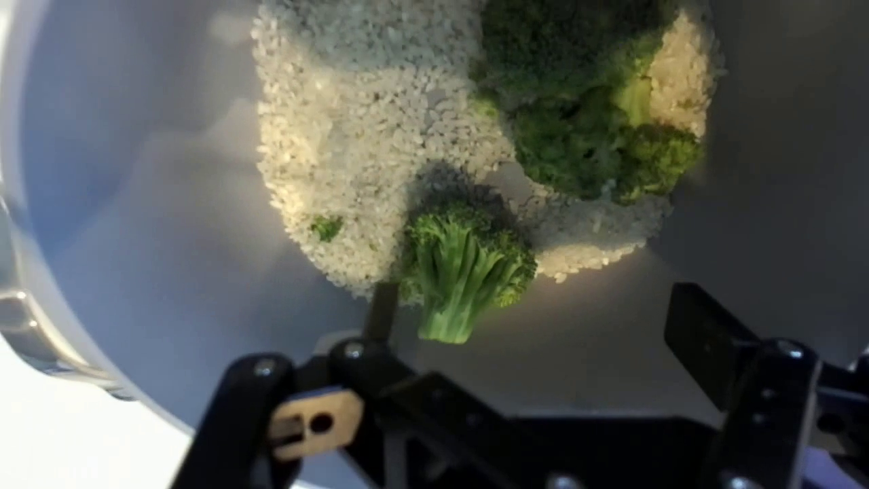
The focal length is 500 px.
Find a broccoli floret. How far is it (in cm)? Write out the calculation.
Pixel: (472, 265)
Edges: (417, 217), (487, 308)
Span in pixels = √((487 − 417)² + (308 − 217)²) = 115 px
Physical span ≈ 4.9 cm
Depth = focal length × physical span ÷ span in pixels = 500 × 4.9 ÷ 115 = 21.3 cm
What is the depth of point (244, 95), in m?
0.19
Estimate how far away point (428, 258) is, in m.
0.21
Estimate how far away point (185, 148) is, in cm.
16.0
